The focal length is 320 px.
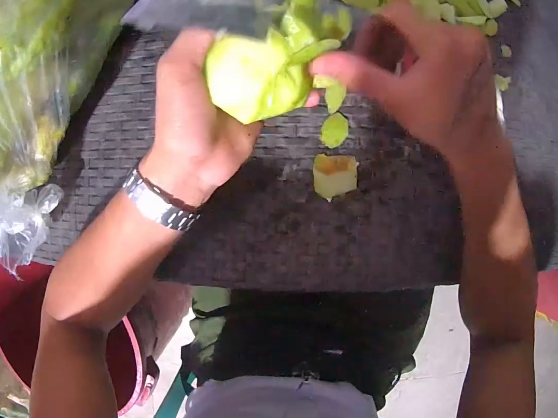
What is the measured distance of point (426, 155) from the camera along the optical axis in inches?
11.34

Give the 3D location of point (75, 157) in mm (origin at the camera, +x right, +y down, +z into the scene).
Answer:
(-222, -53, 298)

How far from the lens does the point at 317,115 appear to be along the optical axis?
29.0 cm

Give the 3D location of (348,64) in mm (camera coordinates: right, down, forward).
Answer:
(44, -85, 176)

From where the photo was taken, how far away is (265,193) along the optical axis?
299 millimetres

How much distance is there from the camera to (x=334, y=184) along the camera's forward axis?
29.3 cm

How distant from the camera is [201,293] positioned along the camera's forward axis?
0.495 meters

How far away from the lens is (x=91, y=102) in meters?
0.292

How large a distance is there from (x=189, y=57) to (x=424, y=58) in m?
0.145

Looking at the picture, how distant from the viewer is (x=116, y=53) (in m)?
0.289

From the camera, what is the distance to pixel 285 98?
19.0 cm

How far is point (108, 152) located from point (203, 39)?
187 mm

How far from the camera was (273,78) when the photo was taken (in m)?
0.180

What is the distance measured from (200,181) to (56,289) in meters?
0.182

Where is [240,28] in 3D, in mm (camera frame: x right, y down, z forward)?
(-19, -101, 160)
